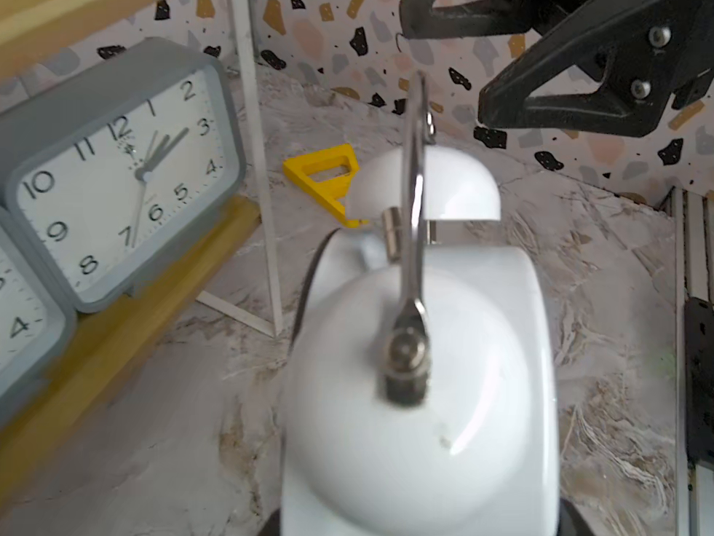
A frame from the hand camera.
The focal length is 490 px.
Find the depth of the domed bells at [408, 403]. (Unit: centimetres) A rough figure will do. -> 7 cm.
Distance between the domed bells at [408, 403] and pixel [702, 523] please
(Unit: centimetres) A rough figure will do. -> 49 cm.
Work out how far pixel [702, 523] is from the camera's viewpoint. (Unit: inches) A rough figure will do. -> 16 in.
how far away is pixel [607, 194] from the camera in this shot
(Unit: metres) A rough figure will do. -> 0.65 m.
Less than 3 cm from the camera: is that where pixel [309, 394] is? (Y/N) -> N.
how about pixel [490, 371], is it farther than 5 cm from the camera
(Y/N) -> Y.
